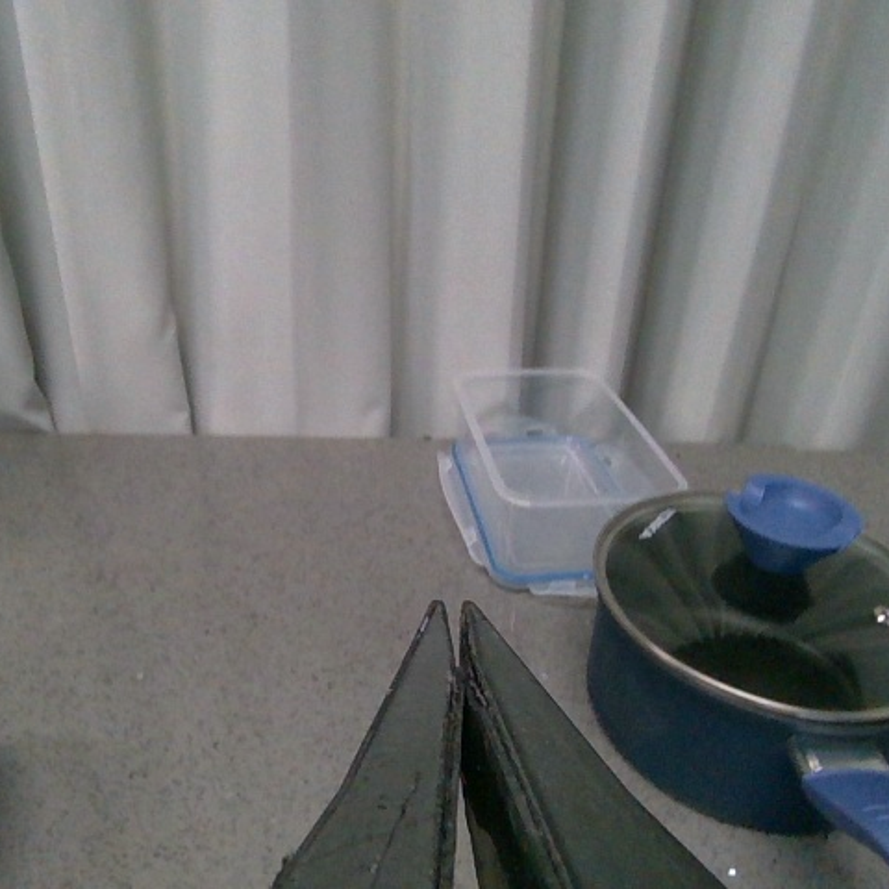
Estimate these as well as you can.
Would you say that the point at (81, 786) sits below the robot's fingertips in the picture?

yes

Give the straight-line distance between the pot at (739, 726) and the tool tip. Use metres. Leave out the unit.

0.290

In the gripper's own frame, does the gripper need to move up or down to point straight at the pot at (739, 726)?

down

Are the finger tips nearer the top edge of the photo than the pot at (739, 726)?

yes

